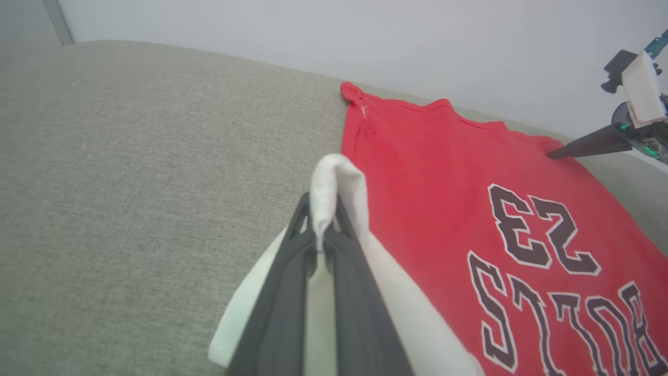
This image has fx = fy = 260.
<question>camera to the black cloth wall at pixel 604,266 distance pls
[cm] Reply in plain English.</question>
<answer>I can't see the black cloth wall here.</answer>
<question>What's the distance to the spot at 208,246 from the camera position, in cm? Reply in plain English.</question>
<answer>Maybe 15.6 cm.</answer>
<question>Find the distance between the pale wall at pixel 365,36 and the camera. [cm] Reply in plain English.</question>
<answer>It's 51.2 cm away.</answer>
